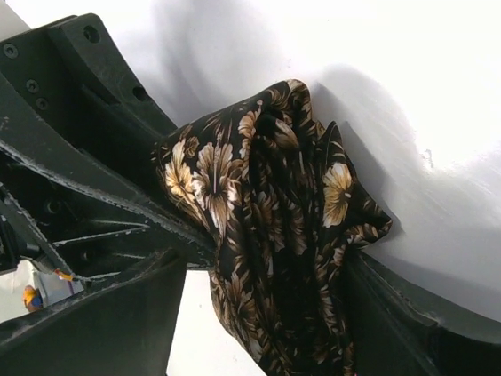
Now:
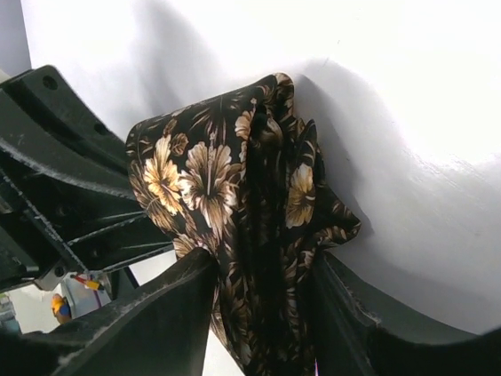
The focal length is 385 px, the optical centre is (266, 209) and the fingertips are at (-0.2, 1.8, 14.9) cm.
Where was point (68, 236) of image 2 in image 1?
[54, 237]
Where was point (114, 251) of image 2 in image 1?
[107, 255]
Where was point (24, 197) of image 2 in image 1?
[5, 189]
